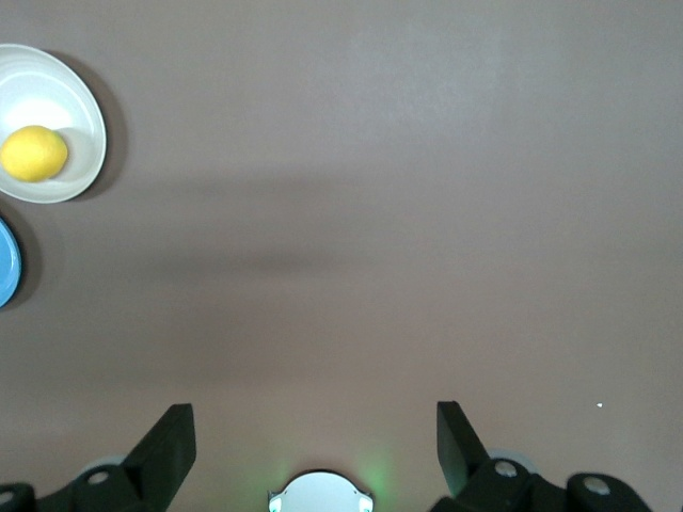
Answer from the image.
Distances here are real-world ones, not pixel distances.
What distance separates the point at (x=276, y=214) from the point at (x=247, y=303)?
Roughly 15.1 cm in a straight line.
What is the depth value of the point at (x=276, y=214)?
Looks like 60.5 cm.
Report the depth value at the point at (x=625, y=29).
I'd say 53.1 cm.
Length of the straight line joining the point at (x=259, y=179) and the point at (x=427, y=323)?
About 34.0 cm, straight-line.
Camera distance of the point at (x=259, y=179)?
Depth: 59.0 cm.
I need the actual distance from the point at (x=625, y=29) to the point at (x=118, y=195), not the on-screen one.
Roughly 72.6 cm in a straight line.
